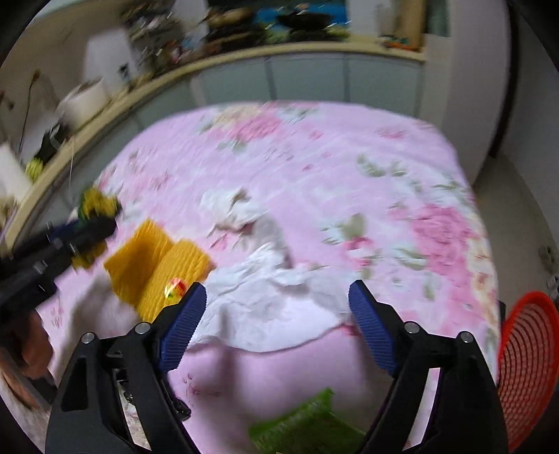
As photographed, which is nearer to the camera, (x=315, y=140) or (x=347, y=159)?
(x=347, y=159)

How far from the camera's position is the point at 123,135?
58.2cm

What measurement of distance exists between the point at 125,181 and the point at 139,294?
0.242 m

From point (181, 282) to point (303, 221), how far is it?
11.7 centimetres

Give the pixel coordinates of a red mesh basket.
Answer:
(527, 370)

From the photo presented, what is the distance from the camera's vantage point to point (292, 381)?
115 millimetres

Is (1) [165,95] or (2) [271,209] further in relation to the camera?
(1) [165,95]

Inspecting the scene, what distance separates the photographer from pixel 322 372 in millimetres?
115

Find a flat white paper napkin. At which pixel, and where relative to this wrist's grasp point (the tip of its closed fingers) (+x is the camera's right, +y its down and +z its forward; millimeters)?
[269,307], offset (-7, 21, 21)

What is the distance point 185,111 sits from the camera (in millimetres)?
933

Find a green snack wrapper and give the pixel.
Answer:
(300,422)

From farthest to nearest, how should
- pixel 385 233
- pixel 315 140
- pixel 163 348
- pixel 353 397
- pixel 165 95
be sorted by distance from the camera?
1. pixel 165 95
2. pixel 315 140
3. pixel 385 233
4. pixel 353 397
5. pixel 163 348

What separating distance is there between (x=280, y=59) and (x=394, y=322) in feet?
3.514

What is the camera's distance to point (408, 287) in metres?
0.137

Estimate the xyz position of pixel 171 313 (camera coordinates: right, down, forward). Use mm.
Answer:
(-47, 37, 81)

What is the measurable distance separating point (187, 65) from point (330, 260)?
1.231 meters

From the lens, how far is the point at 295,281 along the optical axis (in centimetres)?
15.4

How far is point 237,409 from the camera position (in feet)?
0.346

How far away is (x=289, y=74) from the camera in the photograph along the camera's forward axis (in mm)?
821

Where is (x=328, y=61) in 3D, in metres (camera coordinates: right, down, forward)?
(0.230, -0.758, 0.731)

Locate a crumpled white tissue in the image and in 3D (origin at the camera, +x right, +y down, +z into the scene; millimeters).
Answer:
(230, 206), at (-42, -20, 189)
